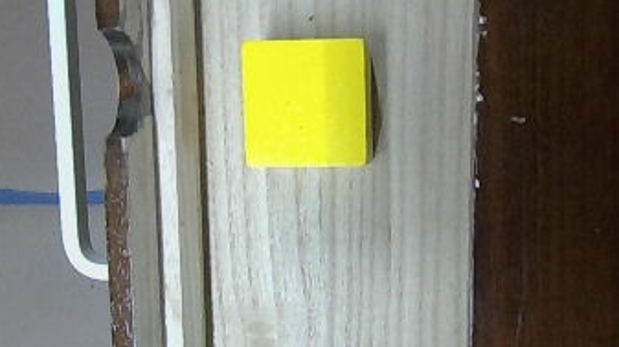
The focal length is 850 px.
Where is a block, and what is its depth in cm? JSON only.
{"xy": [305, 87], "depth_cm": 33.6}
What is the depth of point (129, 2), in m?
0.323
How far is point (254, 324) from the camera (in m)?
0.402
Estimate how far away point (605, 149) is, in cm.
30.1
